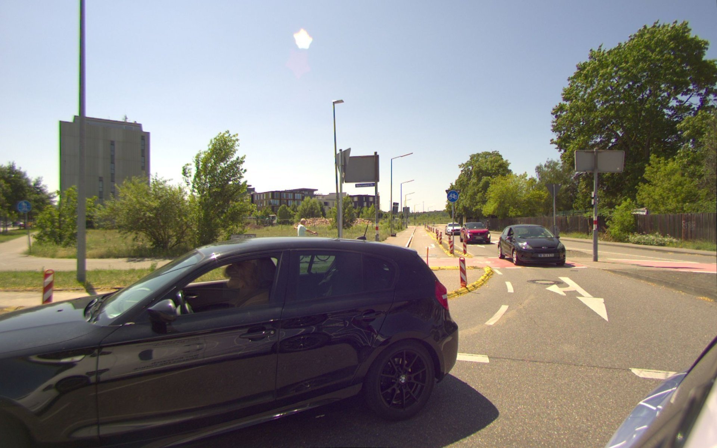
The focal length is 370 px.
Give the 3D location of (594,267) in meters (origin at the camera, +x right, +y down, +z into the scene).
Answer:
(7.80, 1.49, 12.02)

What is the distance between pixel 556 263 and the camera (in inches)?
523

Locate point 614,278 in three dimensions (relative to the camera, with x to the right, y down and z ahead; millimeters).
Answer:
(6838, 1491, 9739)

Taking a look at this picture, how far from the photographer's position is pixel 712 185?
24.2m

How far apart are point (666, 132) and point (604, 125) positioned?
586 centimetres

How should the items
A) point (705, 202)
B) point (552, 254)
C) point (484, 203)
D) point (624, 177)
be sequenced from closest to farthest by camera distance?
1. point (552, 254)
2. point (705, 202)
3. point (624, 177)
4. point (484, 203)

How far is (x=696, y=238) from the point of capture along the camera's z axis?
22.1m

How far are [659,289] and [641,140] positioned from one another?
4605 cm

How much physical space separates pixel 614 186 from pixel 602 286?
134ft

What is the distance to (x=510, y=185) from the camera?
5334cm

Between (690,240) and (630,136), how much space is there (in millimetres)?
18799

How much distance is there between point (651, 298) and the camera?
7.30 m

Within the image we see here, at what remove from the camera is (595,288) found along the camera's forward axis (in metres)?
8.47

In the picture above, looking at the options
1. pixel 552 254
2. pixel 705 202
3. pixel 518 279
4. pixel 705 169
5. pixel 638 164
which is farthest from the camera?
pixel 638 164

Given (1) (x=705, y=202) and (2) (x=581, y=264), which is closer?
(2) (x=581, y=264)

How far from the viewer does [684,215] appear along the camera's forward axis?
23.1 m

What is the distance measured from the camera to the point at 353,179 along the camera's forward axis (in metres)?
15.8

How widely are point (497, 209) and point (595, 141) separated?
1847cm

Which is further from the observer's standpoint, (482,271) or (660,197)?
(660,197)

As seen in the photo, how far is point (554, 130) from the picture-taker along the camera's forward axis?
4158cm

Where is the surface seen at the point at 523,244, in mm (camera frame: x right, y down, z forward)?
(6072, 867, 13278)

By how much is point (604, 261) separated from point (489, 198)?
5124cm

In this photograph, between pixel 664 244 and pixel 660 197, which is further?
pixel 660 197
